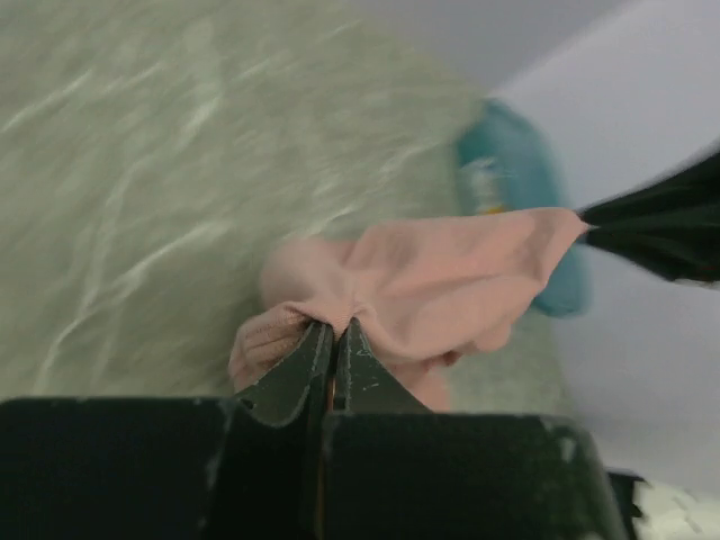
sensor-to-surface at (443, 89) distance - 31.7 inches
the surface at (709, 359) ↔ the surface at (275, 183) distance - 27.6 inches
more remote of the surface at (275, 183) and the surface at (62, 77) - the surface at (275, 183)
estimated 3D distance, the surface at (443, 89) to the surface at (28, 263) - 28.4 inches
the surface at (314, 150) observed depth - 20.2 inches
